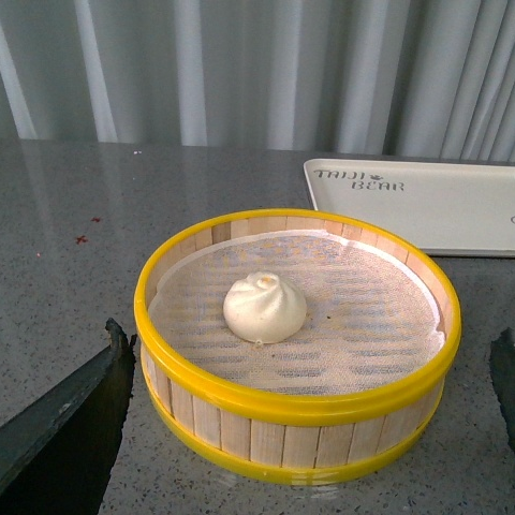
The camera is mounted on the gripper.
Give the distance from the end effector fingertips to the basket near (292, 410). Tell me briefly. My estimate: 11.5 centimetres.
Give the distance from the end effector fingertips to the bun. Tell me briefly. My estimate: 18.5 centimetres.
